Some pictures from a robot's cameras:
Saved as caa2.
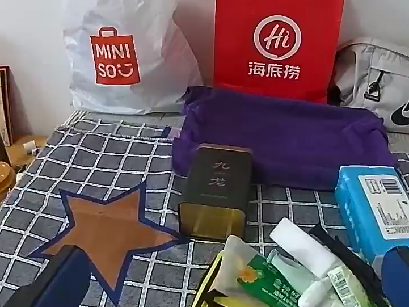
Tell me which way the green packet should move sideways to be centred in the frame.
left
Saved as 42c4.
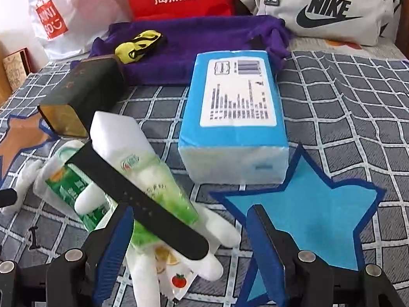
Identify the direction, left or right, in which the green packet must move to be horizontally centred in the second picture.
right
